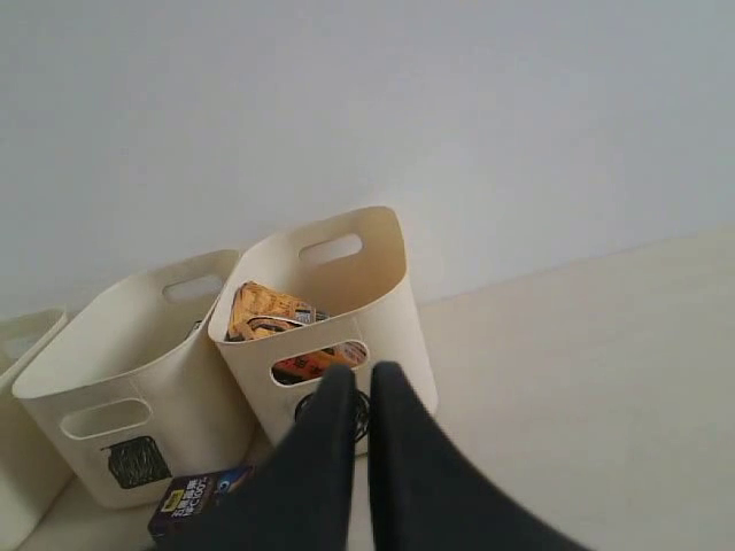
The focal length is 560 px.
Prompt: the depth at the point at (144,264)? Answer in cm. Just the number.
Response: 69.6

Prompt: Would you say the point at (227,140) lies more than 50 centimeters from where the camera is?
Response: yes

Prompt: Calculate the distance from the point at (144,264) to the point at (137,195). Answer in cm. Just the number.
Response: 8.9

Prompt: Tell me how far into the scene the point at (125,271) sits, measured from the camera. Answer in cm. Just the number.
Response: 70.0

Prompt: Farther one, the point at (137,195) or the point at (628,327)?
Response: point at (137,195)

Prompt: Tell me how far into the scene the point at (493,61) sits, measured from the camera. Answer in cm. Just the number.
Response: 59.0

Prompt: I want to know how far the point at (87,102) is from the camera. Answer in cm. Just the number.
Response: 61.4

